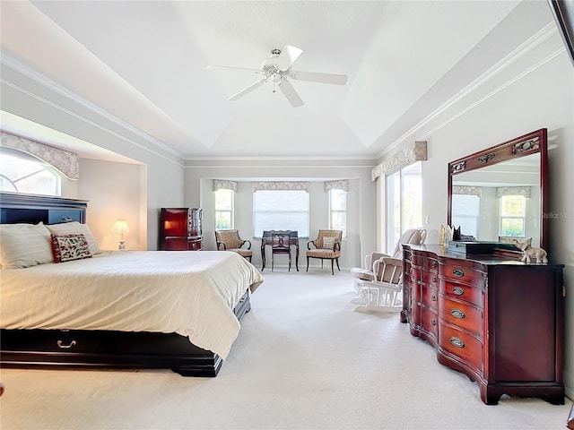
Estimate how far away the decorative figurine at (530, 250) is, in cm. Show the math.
Endpoints: (514, 239), (547, 262)
Physical size: about 27.6 cm
Size in the image = sqrt((547 - 514)^2 + (262 - 239)^2) = 40 px
Focal length: about 300 px
Distance from the camera = focal length * physical size / size in the image = 300 * 27.6 / 40 = 207.0 cm
